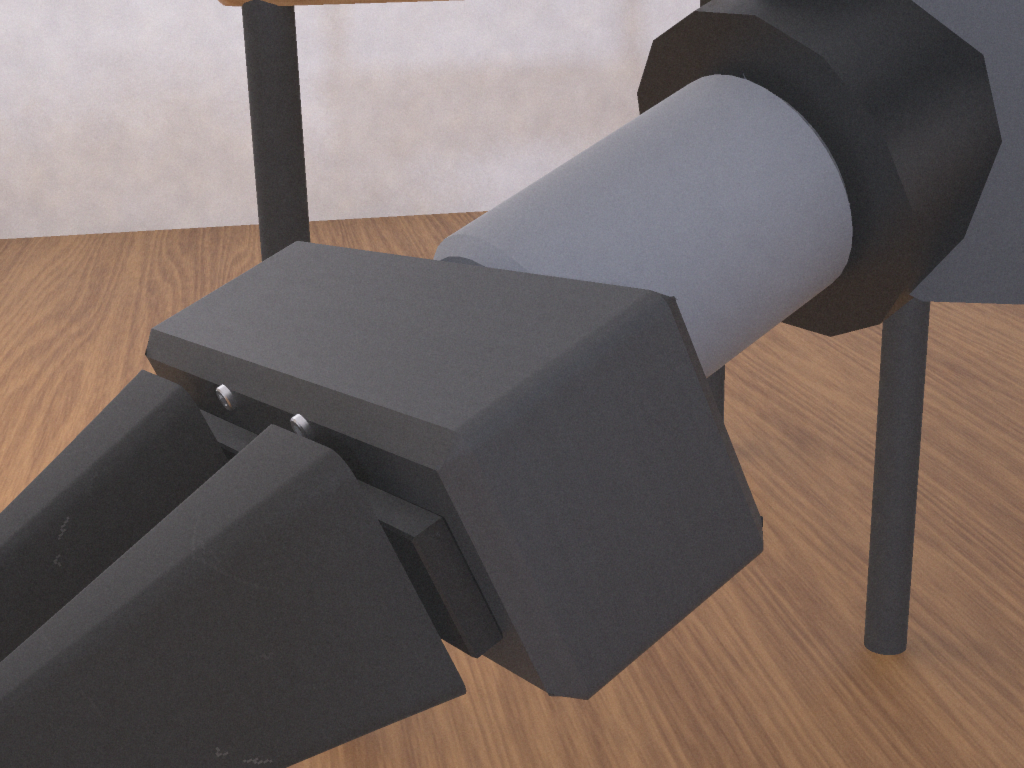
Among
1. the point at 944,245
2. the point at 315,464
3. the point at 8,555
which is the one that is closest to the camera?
the point at 315,464

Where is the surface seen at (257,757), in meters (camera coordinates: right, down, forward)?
(-0.039, 0.057, 0.212)

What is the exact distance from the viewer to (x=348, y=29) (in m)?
2.36

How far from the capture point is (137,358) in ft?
5.41

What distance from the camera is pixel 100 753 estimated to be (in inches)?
8.00

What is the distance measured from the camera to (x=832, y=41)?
26.8 centimetres

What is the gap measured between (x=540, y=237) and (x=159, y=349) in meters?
0.09

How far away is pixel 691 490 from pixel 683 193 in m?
0.07

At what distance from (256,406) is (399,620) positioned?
5.6 cm

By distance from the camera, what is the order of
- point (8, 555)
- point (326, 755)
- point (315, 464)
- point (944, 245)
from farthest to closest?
point (326, 755) → point (944, 245) → point (8, 555) → point (315, 464)

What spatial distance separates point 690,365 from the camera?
0.21m

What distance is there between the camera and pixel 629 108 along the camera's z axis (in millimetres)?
2487

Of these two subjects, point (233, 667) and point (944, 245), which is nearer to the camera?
point (233, 667)

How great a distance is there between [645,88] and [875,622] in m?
0.69

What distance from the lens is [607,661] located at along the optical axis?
0.683ft

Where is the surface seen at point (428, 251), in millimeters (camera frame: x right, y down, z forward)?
(-130, -207, 2180)

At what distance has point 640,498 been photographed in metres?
0.21

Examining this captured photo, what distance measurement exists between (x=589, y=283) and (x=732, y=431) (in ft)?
3.80

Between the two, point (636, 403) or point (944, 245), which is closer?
point (636, 403)

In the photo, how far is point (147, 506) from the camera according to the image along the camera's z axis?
25.4 cm

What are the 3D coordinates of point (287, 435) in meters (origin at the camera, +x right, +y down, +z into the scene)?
(-0.035, 0.008, 0.216)

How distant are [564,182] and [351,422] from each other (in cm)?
7.6
